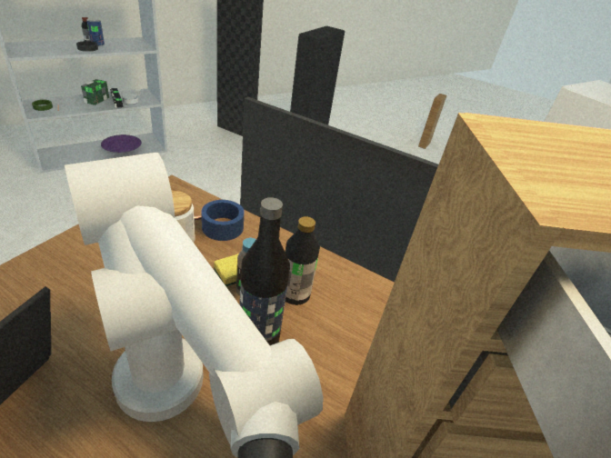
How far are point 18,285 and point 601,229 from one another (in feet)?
2.95

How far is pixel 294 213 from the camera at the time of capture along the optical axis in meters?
1.44

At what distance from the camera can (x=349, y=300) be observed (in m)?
0.85

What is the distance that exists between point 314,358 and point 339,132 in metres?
0.69

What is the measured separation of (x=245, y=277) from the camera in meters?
0.62

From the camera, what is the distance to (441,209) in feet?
1.19

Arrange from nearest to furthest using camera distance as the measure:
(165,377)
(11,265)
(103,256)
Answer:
(103,256) → (165,377) → (11,265)

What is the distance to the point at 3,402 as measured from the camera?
593 mm

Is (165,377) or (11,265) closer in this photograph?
(165,377)

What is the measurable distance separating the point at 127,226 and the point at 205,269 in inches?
4.28

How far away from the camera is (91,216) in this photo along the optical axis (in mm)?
480

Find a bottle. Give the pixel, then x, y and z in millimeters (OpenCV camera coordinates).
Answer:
(302, 262), at (-7, 60, 752)

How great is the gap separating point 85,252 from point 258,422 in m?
0.60

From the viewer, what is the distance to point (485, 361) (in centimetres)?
30.5

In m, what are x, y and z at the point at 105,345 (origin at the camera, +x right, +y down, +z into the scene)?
(-0.347, 0.201, 0.693)

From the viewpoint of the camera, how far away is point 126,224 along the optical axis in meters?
0.50

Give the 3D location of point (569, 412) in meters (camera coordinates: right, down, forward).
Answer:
(0.138, 0.096, 0.223)
